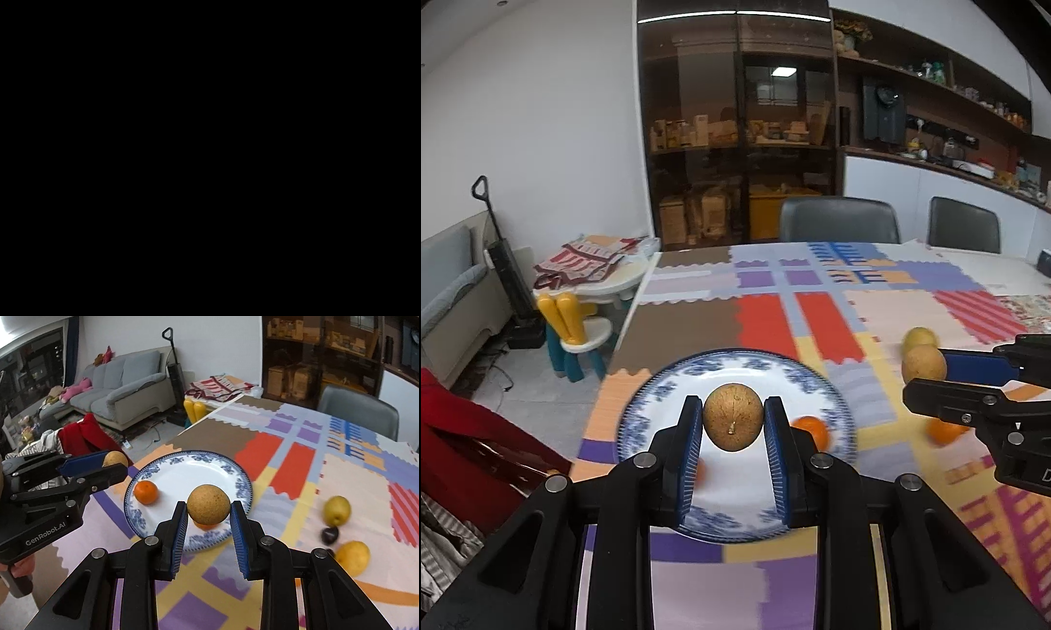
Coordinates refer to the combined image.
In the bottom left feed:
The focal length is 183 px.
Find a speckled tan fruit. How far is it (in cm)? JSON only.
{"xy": [208, 505], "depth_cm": 10.7}
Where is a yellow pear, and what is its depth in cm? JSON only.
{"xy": [337, 510], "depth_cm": 20.3}
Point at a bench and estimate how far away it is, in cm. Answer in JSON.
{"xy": [353, 478], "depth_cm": 29.1}
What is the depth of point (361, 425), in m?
0.48
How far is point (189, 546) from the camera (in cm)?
21.6
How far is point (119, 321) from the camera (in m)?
2.01
